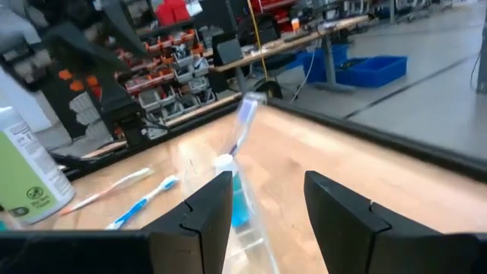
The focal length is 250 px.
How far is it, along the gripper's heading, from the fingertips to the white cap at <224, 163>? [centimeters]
16.4 cm
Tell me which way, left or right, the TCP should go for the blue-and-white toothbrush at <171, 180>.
left
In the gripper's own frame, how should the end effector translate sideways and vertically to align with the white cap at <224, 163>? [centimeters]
left: 3.5 cm; down: 7.3 cm
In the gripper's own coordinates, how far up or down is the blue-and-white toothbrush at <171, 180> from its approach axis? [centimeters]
down: 17.7 cm
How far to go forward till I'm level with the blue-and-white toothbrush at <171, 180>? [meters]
0.303 m
